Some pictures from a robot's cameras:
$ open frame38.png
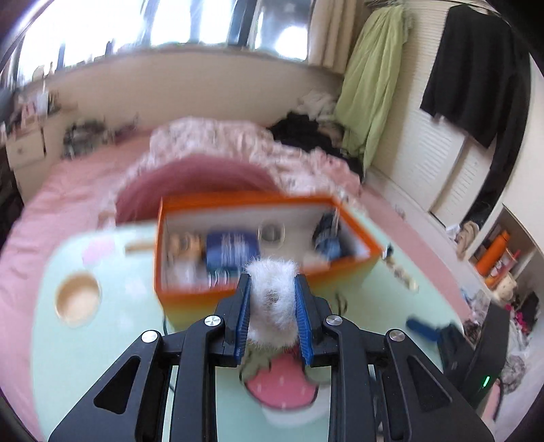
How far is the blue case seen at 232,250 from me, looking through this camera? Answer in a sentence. The camera sees the blue case seen at 232,250 at a depth of 0.240 m.
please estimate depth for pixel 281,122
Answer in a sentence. Pixel 281,122 is at a depth of 1.157 m.
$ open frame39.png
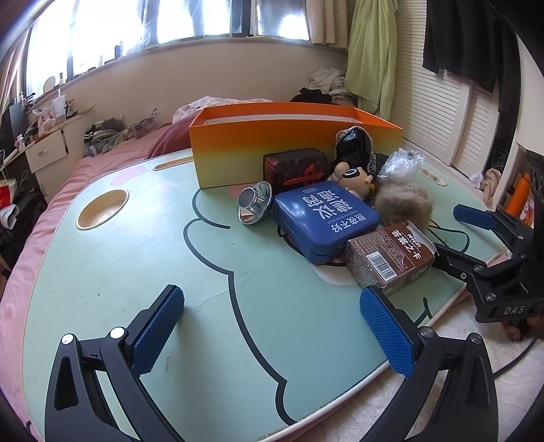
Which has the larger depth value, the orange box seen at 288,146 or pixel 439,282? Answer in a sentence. Between the orange box seen at 288,146 and pixel 439,282, the more distant from the lens is the orange box seen at 288,146.
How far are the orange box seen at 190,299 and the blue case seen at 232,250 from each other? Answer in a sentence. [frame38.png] distance from the orange box seen at 190,299 to the blue case seen at 232,250 is roughly 0.100 m
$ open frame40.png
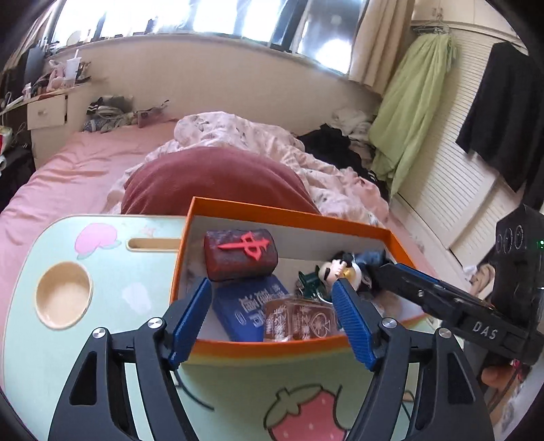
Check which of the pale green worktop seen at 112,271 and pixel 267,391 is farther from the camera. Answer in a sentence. Of the pale green worktop seen at 112,271 and pixel 267,391, the one sitting further away is the pale green worktop seen at 112,271.
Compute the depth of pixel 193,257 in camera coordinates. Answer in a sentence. In camera coordinates, pixel 193,257 has a depth of 0.174 m.
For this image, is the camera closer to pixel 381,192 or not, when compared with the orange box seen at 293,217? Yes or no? No.
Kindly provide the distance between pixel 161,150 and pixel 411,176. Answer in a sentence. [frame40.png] The distance of pixel 161,150 from pixel 411,176 is about 1.200 m.
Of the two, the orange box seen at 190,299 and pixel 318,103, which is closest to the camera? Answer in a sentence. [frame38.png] Of the orange box seen at 190,299 and pixel 318,103, the camera is closer to the orange box seen at 190,299.
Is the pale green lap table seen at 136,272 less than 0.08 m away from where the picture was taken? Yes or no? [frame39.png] No.
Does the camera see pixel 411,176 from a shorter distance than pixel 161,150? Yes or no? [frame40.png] No.
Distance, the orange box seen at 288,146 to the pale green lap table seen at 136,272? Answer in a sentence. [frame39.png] A straight line from the orange box seen at 288,146 to the pale green lap table seen at 136,272 would be 0.173 m long.
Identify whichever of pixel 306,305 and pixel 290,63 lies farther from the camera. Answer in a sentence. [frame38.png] Of the pair pixel 306,305 and pixel 290,63, the one farther out is pixel 290,63.
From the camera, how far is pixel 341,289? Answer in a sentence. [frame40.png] Looking through the camera, pixel 341,289 is about 0.102 m away.
